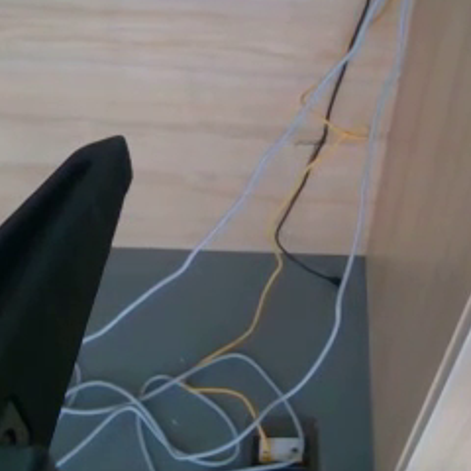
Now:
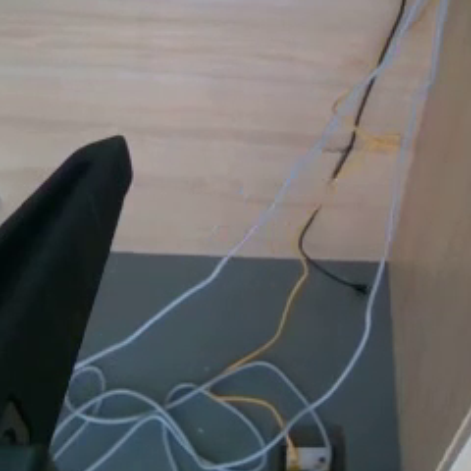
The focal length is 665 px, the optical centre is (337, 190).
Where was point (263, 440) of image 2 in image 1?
[236, 431]
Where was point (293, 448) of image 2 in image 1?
[266, 438]
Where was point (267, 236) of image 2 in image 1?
[241, 229]
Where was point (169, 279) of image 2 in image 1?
[143, 272]
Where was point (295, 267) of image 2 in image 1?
[270, 261]
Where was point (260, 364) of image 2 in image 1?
[234, 355]
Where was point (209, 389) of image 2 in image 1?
[183, 381]
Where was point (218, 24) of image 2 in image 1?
[187, 16]
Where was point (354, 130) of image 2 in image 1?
[325, 123]
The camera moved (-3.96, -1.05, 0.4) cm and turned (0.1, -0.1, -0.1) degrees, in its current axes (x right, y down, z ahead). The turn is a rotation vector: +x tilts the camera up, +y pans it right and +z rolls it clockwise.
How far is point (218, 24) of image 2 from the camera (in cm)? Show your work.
Same point in image 1: (187, 16)
Lens distortion: small
Without the rotation = (187, 16) rotated by (-0.1, 0.1, 0.1) degrees = (189, 17)
Shift in x = 189 − 218 = -29 px
Pixels from centre = 189 − 337 = -148 px
Depth = (focal length × move right − pixels from centre × move ahead) / shift = (665 × (-3.96) − (-148) × 0.4) / (-29) = (-2633.4 − (-59.2)) / (-29) = -2574.2 / (-29) = 88.8 cm
